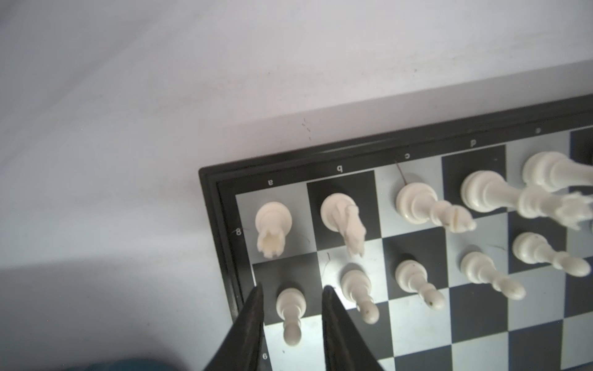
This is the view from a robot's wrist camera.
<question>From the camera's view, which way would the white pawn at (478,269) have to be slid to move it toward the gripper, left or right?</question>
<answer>left</answer>
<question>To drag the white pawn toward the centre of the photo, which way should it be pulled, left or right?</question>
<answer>left</answer>
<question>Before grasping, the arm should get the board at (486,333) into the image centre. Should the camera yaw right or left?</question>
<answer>right</answer>
